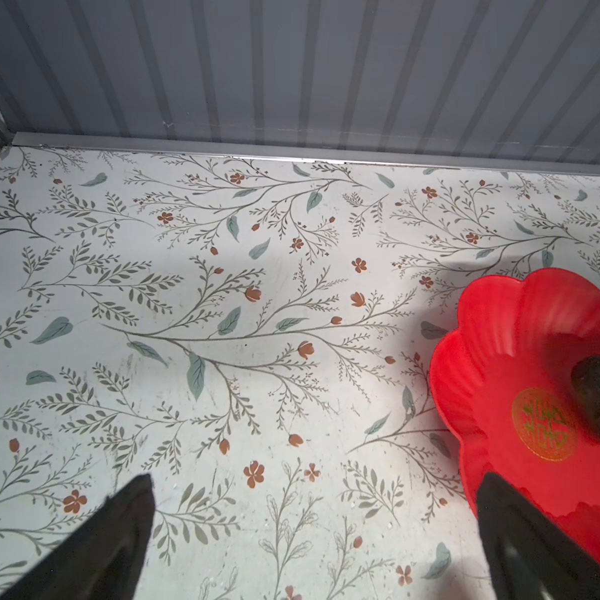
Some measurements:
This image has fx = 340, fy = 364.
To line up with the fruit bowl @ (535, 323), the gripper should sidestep right.
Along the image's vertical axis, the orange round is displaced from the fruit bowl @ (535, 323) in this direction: down.
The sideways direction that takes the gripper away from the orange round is left.
